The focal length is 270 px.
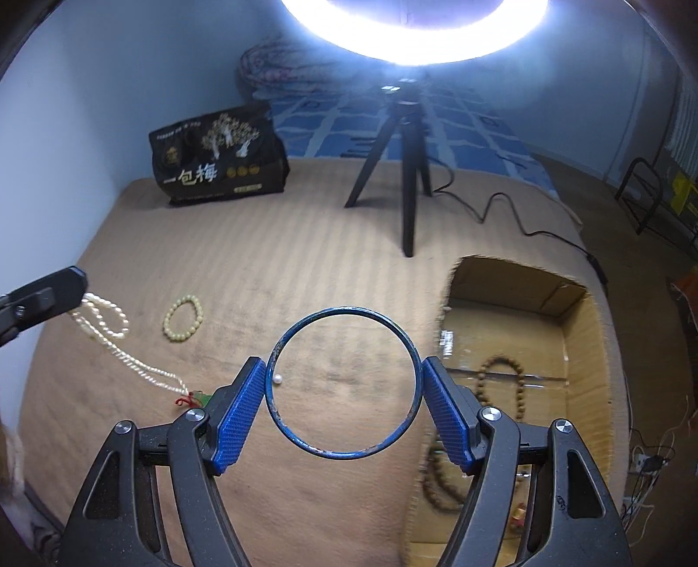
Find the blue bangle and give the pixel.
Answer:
(345, 384)

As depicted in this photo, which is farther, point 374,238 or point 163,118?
point 163,118

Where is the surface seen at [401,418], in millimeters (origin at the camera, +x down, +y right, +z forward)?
(113, 45, 205)

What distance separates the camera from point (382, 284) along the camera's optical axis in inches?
11.44

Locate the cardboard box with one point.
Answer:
(585, 314)

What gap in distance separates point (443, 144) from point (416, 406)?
1.932ft

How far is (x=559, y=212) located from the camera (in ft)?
1.21

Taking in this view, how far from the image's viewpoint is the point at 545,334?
23.0 cm

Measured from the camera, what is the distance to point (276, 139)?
34.8 cm

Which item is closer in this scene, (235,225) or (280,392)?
(280,392)

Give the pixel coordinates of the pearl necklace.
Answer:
(108,332)

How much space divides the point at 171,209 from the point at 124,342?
0.27 metres

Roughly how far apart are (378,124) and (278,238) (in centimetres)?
47.3

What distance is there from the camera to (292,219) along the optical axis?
0.36 m

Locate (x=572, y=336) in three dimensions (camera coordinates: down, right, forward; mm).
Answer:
(54, 239, 210)

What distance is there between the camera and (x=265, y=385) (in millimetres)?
111

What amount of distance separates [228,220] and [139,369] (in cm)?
24.8

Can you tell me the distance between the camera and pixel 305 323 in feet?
0.41

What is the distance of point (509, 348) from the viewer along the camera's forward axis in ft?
0.74

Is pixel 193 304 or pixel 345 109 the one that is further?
pixel 345 109
